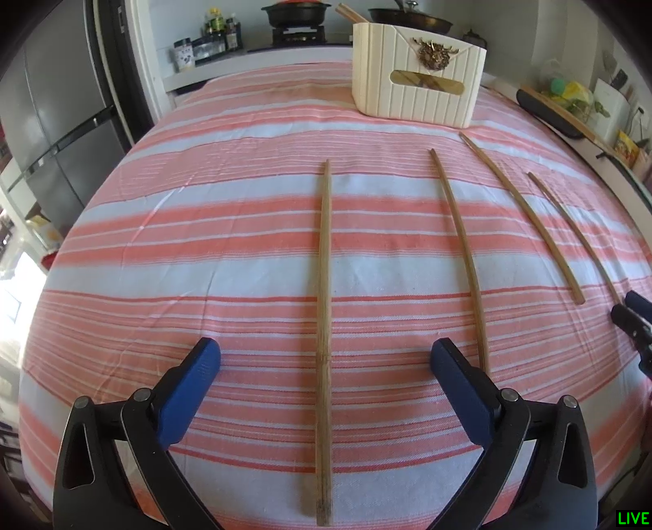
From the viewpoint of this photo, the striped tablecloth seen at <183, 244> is 150 mm away.
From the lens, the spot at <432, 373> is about 102 mm away.
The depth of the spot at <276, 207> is 167 mm.
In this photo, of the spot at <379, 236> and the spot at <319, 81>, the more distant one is the spot at <319, 81>.
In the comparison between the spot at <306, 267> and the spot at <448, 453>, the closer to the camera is the spot at <448, 453>.
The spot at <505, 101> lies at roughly 448 mm from the camera.
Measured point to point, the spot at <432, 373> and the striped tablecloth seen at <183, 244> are 165 mm apart.
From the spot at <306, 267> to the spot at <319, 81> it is 422 mm.
